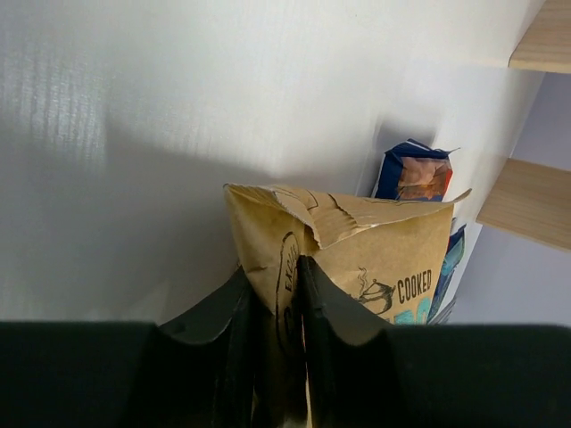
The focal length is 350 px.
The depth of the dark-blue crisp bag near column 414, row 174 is 25.6 centimeters.
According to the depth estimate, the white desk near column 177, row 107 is 11.8 centimeters from the camera.
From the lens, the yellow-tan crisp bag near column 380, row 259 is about 16.5 centimeters away.
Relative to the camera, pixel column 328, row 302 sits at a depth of 9.0 centimeters.
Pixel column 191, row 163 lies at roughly 13.1 centimeters from the camera.
